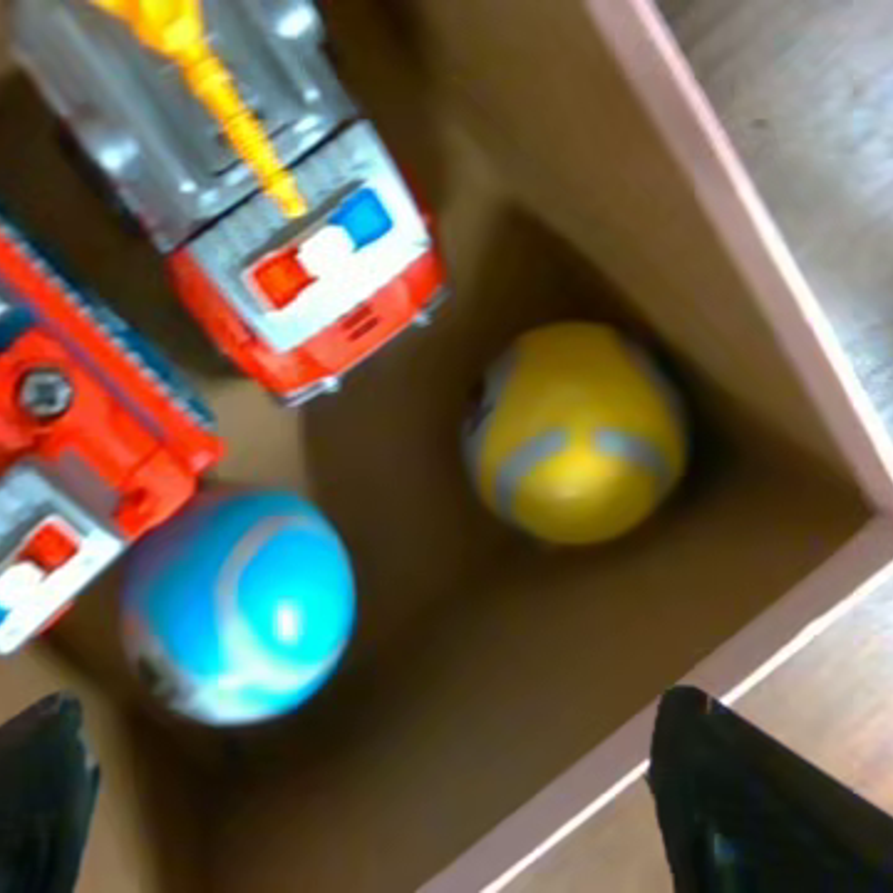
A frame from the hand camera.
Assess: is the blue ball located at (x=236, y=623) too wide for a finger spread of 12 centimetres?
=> no
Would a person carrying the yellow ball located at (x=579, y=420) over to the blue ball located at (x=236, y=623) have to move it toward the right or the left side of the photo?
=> left
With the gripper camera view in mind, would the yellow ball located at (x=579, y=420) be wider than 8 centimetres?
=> no
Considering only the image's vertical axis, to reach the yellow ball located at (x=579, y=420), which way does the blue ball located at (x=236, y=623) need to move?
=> up
